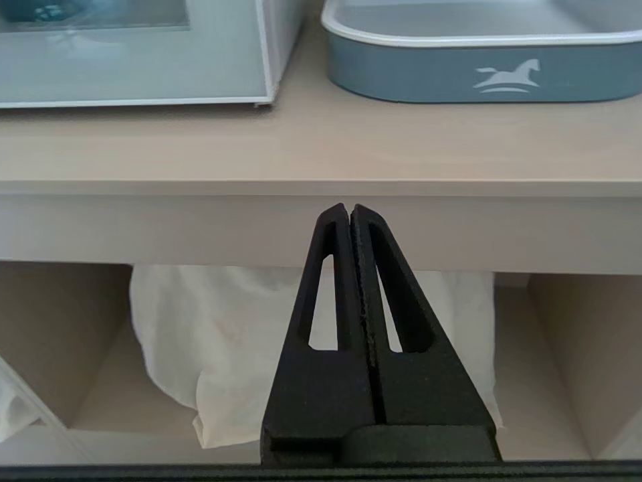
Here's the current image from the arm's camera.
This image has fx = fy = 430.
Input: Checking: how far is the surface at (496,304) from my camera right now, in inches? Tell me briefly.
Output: Looking through the camera, the surface at (496,304) is about 32.9in away.
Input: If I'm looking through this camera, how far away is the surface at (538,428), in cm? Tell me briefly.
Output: The distance between the lens and the surface at (538,428) is 67.2cm.
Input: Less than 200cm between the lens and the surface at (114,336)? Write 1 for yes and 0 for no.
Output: 1
